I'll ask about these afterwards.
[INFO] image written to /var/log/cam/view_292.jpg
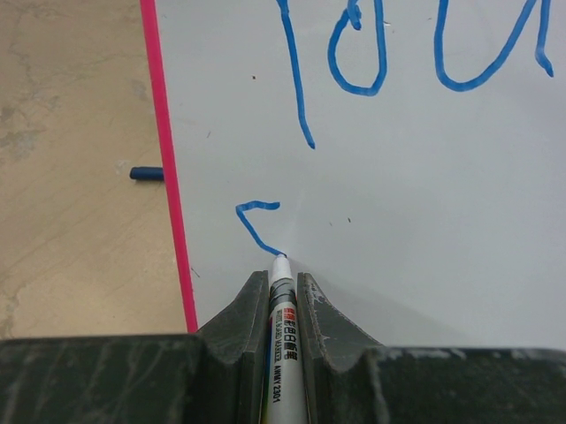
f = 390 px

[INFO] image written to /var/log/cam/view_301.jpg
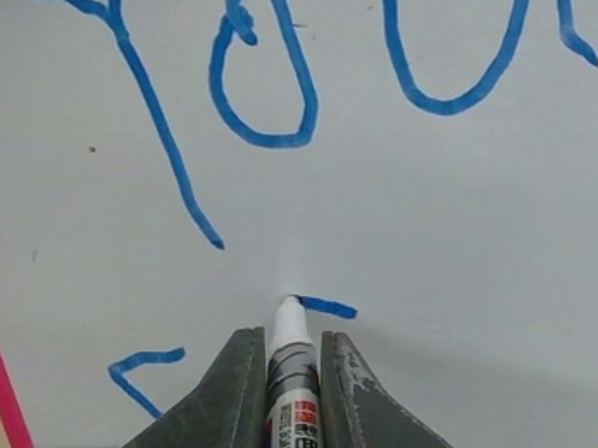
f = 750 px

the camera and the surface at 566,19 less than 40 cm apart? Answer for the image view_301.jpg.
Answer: Yes
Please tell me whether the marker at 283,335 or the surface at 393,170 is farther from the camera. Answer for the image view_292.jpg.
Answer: The surface at 393,170 is deeper.
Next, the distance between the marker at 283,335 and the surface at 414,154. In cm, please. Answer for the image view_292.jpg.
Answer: About 10.0 cm.
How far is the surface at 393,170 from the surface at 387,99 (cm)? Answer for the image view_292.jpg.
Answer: Approximately 3.0 cm.
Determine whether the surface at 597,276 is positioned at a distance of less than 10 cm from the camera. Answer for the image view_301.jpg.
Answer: No
